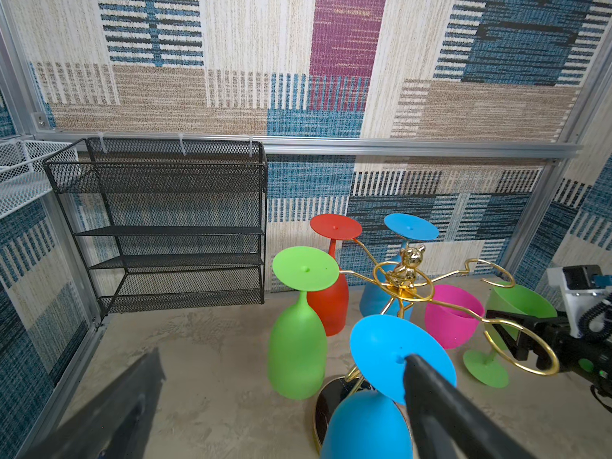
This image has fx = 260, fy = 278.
<question>how far is it point (292, 165) to point (242, 129)
Use inches.</question>
<answer>5.2 in</answer>
<question>I want to know how far point (571, 305) is from the camera. Use inches.</question>
<answer>15.7 in</answer>
<question>Who's closer to the camera, point (292, 165) or point (100, 420)?</question>
<answer>point (100, 420)</answer>
<question>Report the depth value at point (489, 36). Use inches.</question>
<answer>22.1 in</answer>
<question>Compare the depth of point (311, 279) and point (120, 270); which is closer to the camera?</question>
<answer>point (311, 279)</answer>
<question>Give me the depth of point (242, 129). Use inches.</question>
<answer>20.5 in</answer>
